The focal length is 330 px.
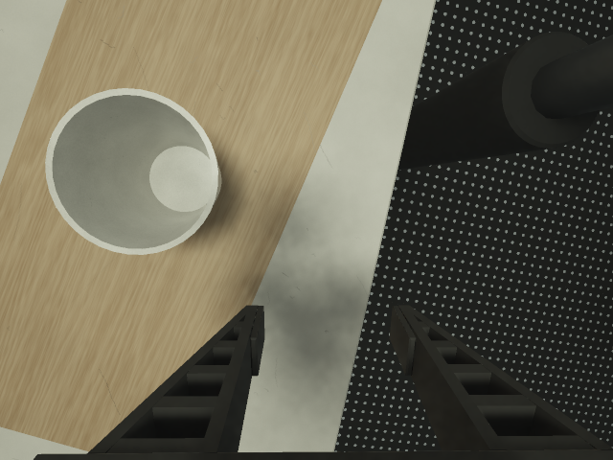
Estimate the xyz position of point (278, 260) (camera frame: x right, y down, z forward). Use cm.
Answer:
(-2.4, 2.5, 27.6)

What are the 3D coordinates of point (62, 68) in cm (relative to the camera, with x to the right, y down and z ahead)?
(-17.7, -11.7, 24.0)

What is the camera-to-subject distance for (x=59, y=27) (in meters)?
0.237

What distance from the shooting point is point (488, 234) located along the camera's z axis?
1262 mm

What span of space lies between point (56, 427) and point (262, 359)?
0.176 m

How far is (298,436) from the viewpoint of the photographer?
0.298 metres

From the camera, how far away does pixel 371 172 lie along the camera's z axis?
27.5 centimetres

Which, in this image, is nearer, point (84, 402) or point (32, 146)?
point (32, 146)

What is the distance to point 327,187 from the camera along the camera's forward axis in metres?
0.273

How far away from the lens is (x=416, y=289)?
4.125 feet

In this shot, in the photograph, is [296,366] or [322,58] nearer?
[322,58]

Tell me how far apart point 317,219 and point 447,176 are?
3.563ft

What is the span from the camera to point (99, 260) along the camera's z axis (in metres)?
0.259

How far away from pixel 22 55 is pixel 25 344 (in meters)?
0.218

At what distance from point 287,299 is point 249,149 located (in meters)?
0.127

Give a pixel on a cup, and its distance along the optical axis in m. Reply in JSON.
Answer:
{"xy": [132, 172], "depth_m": 0.228}

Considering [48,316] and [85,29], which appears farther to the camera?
[48,316]

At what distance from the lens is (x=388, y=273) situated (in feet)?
4.057
